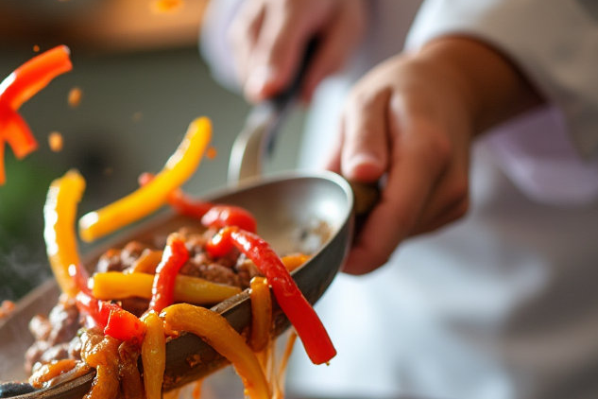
### How wide is the orange bell pepper strip @ column 152, row 186 where the fingers would close on it?
My estimate is 1.1 centimeters.

